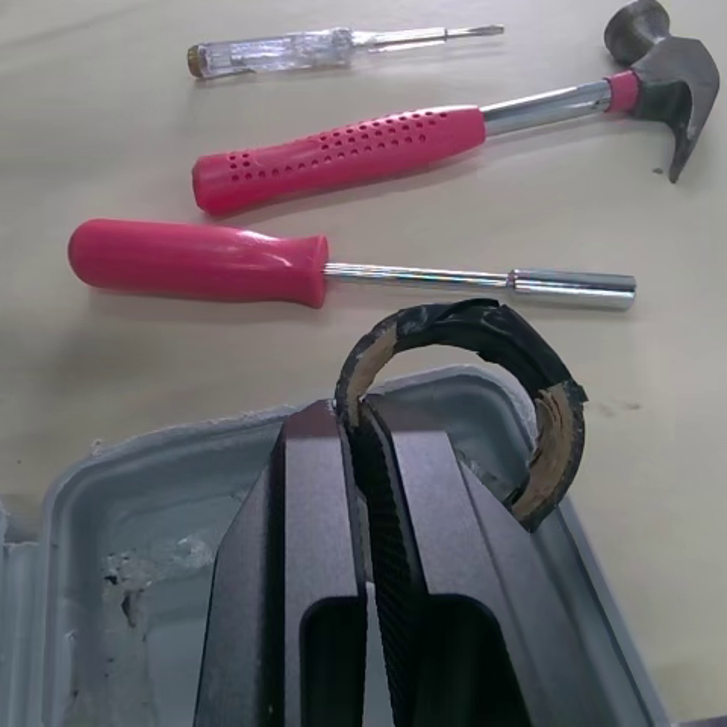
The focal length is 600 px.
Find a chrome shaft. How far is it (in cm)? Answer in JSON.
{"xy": [606, 291], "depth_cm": 17.9}
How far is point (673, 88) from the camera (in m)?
0.210
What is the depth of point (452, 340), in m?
0.102
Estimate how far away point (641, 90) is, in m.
0.214
